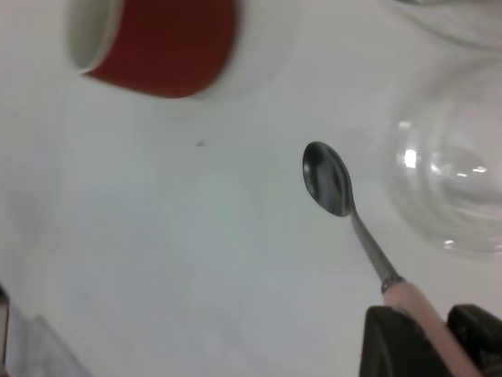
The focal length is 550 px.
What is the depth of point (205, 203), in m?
0.39
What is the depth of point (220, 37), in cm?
36.8
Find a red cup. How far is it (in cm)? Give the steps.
Location: (151, 32)
Edges: (68, 34), (234, 34)
Span in pixels = 234 - 68 = 166 px
True span ≈ 10.9 cm
Distance from the camera = focal length * true span / span in pixels = 550 * 10.9 / 166 = 36.1 cm
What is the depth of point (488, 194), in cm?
23.2
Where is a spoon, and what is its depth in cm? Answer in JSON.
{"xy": [325, 176], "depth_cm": 19.8}
